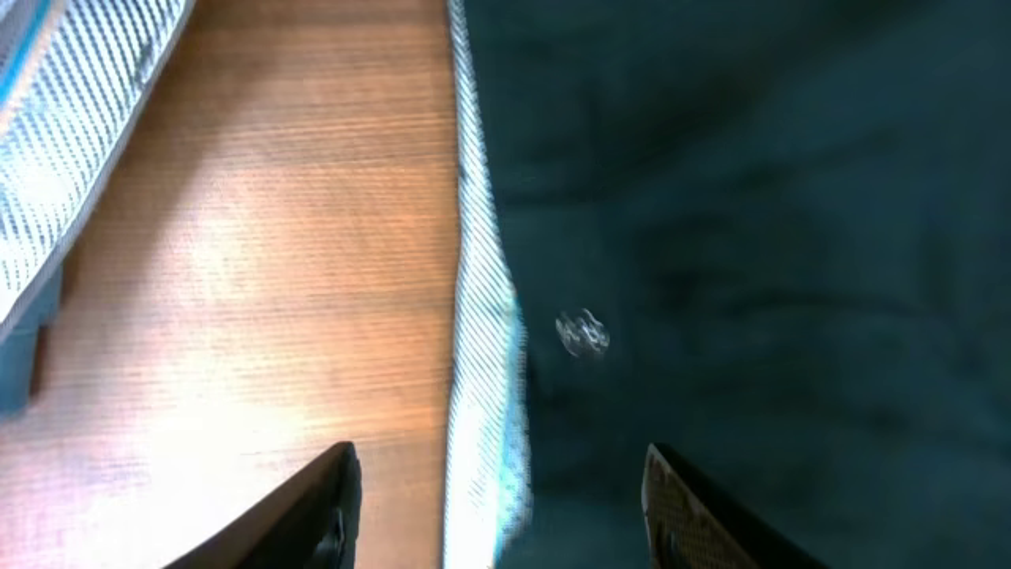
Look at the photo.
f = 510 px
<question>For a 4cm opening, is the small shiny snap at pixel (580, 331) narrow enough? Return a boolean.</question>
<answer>True</answer>
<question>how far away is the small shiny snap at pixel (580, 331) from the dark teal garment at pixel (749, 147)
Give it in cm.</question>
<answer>9.4cm.</answer>
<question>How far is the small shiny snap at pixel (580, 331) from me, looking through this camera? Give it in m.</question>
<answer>0.193m.</answer>
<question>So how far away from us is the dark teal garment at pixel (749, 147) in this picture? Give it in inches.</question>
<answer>7.6in.</answer>
